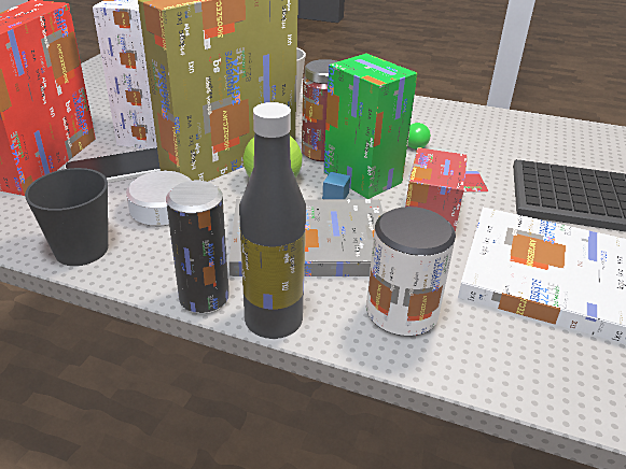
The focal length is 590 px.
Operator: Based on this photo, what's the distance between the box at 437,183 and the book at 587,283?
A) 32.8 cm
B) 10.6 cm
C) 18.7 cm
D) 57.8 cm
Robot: C
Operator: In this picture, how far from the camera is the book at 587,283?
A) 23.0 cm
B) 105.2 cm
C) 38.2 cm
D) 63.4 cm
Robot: D
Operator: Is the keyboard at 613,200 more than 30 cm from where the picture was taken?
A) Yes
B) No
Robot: A
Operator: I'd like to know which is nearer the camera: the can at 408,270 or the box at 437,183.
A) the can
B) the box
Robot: A
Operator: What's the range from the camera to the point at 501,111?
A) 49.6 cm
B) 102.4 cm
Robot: B
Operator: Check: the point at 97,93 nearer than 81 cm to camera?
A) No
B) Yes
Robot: A
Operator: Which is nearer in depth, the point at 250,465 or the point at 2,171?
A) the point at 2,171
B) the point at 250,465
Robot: A
